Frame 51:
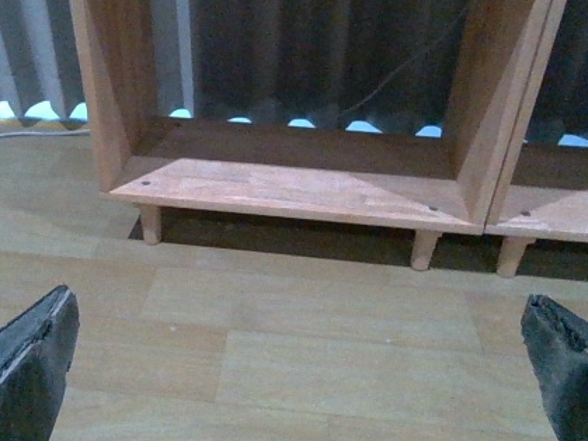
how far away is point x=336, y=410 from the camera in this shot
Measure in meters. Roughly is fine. 0.73m
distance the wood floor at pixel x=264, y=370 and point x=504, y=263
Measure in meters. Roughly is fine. 0.44m
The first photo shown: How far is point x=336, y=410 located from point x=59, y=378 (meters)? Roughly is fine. 0.68m
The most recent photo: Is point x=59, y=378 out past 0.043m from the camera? Yes
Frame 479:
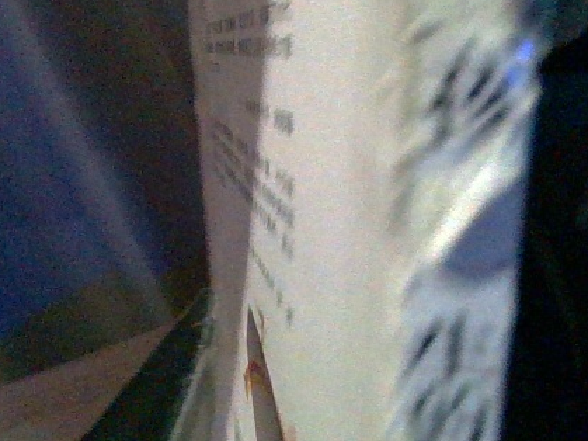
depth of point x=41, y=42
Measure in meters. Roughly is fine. 0.33m
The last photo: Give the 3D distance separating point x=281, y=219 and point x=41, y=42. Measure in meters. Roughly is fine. 0.31m
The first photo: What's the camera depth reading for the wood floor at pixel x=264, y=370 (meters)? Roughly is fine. 0.77m
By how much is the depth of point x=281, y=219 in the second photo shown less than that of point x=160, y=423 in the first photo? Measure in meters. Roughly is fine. 0.62m
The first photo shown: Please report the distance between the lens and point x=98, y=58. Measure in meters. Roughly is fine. 0.76m
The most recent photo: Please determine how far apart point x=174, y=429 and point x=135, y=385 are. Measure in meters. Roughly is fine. 0.01m
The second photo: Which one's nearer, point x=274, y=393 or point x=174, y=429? Point x=174, y=429
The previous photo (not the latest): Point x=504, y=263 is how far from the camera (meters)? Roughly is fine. 0.94m
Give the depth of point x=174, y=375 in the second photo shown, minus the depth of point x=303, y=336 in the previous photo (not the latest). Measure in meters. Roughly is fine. -0.74m
